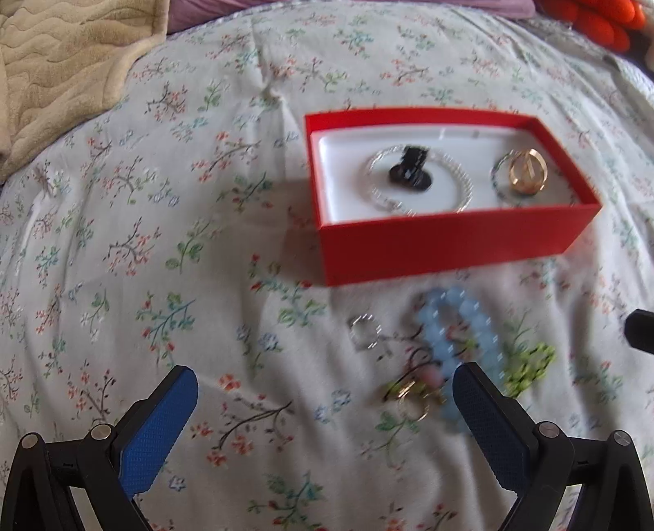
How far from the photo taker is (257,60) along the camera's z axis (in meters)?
0.268

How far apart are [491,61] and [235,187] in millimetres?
362

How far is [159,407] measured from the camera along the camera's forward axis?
75mm

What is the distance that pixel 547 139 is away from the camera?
0.161 m

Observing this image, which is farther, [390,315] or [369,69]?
[369,69]

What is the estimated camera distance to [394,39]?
27.7 cm

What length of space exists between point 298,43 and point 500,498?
17.48 inches

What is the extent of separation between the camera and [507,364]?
14.6cm

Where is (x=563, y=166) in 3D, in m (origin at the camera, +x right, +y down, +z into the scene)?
(0.166, -0.076, 0.152)

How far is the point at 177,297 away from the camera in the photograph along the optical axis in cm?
17.2

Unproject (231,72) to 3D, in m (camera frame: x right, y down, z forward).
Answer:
(-0.108, -0.228, 0.268)

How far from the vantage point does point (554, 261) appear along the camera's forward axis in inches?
6.69

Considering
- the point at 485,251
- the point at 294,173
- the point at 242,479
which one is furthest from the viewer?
the point at 294,173

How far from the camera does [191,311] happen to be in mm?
168

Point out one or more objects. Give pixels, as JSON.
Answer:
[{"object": "small clear ring", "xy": [363, 332]}]

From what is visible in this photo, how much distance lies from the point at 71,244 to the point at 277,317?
9.56 inches

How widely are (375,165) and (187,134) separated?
0.631 feet

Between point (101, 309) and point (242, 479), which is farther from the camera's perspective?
point (101, 309)
